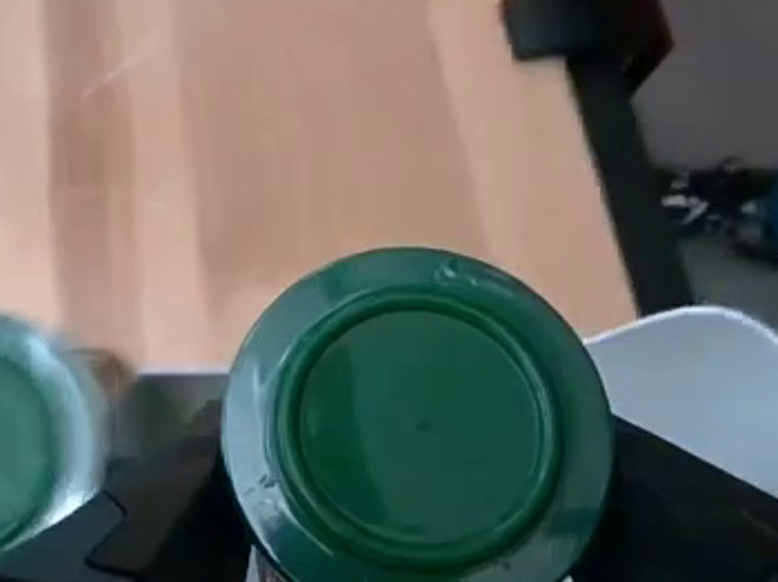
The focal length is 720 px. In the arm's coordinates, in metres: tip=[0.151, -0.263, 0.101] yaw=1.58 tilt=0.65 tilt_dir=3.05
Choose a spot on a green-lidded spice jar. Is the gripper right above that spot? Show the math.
Green-lidded spice jar: pixel (416, 432)
Going straight down, the gripper lands at: (388, 435)
Offset right in the image ~ -0.002 m
Offset up in the image ~ -0.004 m
Image right, in the arm's axes = (cos(yaw), sin(yaw)) = (cos(1.58), sin(1.58)) = (-0.009, 1.000)
Image up, in the arm's axes = (-sin(yaw), cos(yaw)) = (-1.000, -0.009)
Move = offset right * image right + offset up * image up = -0.002 * (-0.009, 1.000) + (-0.004) * (-1.000, -0.009) = (0.004, -0.002) m
Target = tip + move = (0.151, -0.263) + (0.004, -0.002) = (0.155, -0.265) m
Distance to move = sqrt(0.004**2 + (-0.002)**2) = 0.004 m
Lined up (within 0.02 m)? 0.004 < 0.02, so yes
